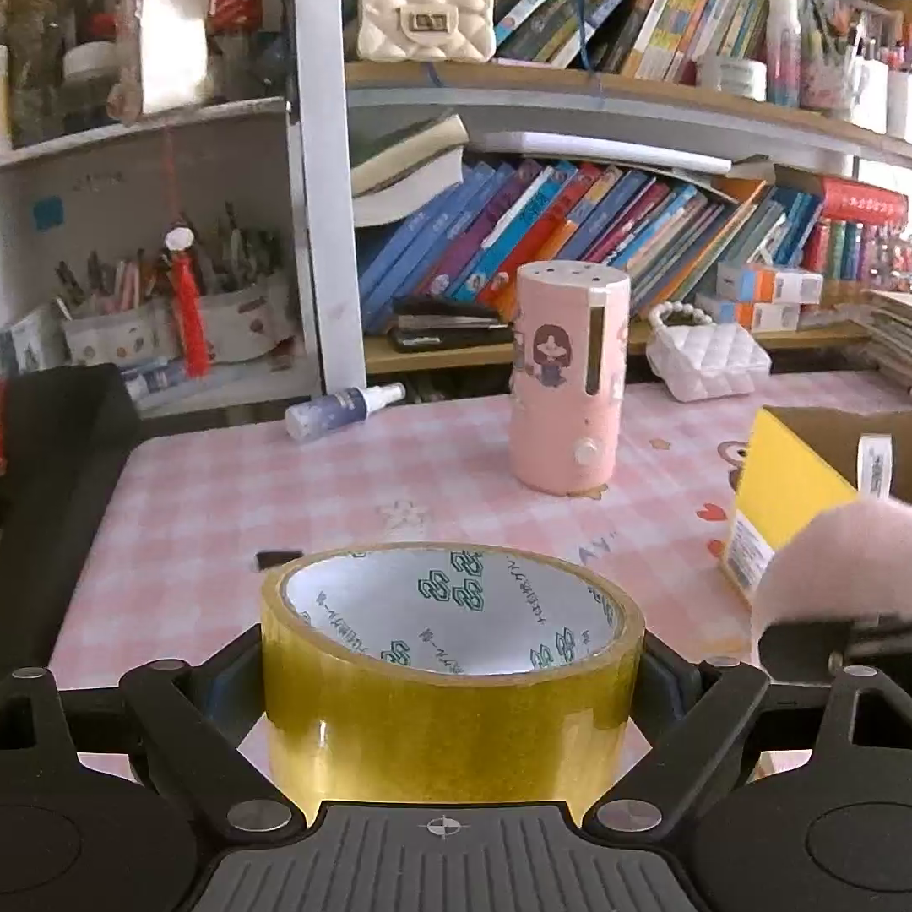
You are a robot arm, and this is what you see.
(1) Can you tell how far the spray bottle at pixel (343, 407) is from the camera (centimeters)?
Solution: 56.1 cm.
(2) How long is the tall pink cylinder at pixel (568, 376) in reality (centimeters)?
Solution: 17.4 cm.
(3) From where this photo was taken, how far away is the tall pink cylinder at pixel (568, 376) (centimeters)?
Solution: 42.7 cm.
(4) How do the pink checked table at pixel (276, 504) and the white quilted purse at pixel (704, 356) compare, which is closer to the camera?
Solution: The pink checked table.
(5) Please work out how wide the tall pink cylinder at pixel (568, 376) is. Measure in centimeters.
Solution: 8.1 cm.
